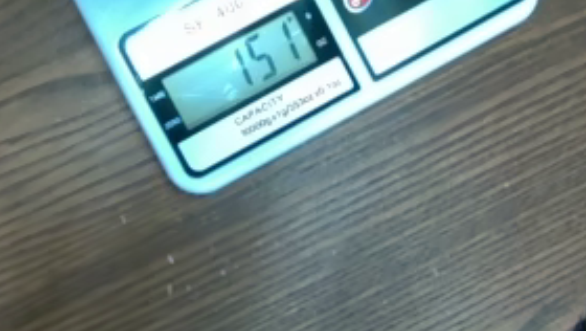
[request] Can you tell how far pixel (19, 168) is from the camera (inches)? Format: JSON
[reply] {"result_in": 9.5}
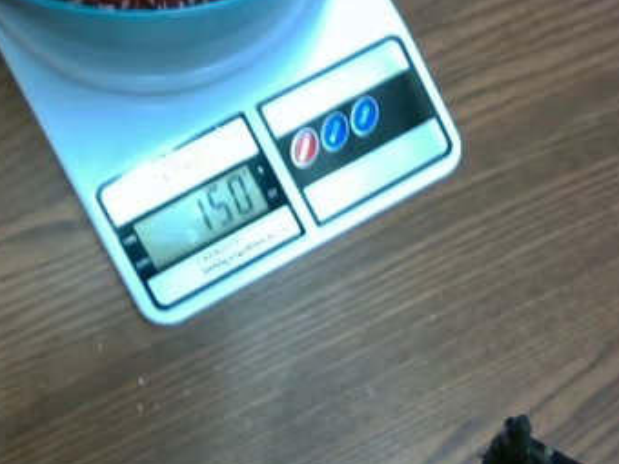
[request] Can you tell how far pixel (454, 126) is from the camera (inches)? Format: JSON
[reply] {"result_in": 11.0}
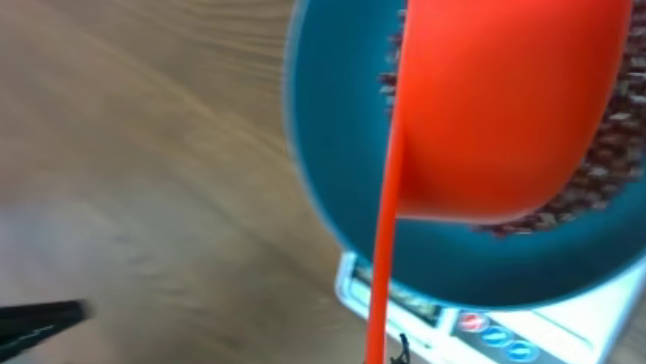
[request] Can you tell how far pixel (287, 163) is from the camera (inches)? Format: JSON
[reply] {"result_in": 14.4}
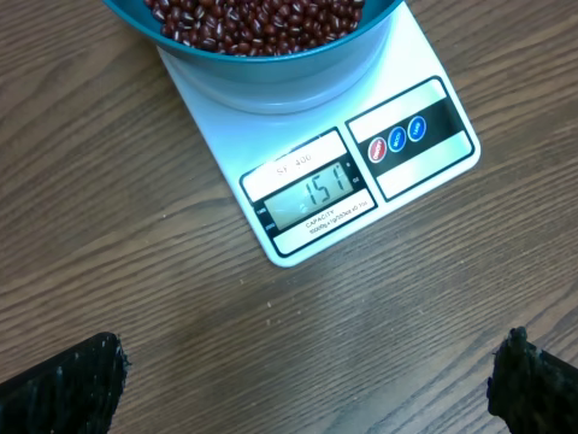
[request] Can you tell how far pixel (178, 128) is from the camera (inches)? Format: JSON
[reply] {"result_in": 10.2}
